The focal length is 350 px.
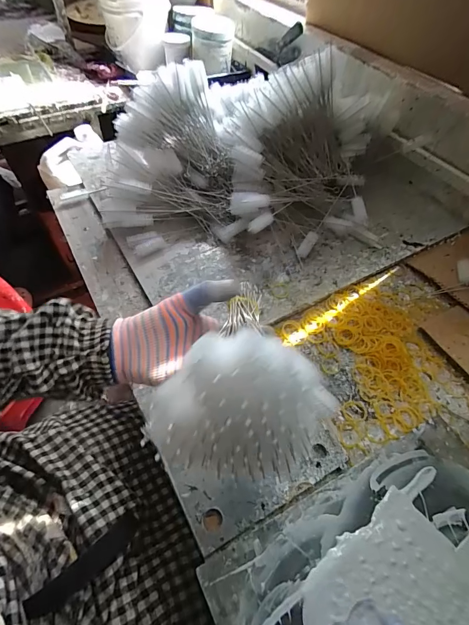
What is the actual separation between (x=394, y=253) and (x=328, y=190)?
16.0cm

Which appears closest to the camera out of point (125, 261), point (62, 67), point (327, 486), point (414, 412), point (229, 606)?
point (229, 606)

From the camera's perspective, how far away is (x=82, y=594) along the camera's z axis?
36.0 cm

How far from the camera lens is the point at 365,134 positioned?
2.136ft

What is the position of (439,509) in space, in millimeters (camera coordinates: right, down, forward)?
(222, 213, 376)

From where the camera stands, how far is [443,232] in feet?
2.071

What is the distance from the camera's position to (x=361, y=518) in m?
0.371

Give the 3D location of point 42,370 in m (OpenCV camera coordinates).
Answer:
(-0.176, 0.053, 0.321)

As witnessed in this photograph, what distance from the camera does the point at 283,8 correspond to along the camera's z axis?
0.845 meters

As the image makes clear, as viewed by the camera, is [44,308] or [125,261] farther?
[125,261]

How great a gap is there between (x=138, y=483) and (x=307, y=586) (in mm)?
260

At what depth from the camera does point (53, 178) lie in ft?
2.913

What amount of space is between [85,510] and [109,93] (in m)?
0.984

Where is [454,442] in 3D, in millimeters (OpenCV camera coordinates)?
(266, 158, 420)

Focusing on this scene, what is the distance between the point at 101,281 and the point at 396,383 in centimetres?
46.8

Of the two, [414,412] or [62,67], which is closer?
[414,412]

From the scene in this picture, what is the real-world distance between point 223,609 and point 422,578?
195 mm

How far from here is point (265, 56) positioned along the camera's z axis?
2.933ft

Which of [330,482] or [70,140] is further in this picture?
[70,140]

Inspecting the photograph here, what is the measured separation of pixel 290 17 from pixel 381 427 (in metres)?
0.934

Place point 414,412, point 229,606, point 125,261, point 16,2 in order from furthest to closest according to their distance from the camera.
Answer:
point 16,2 → point 125,261 → point 414,412 → point 229,606

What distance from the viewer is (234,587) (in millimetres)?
334

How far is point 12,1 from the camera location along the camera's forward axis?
1.217 metres
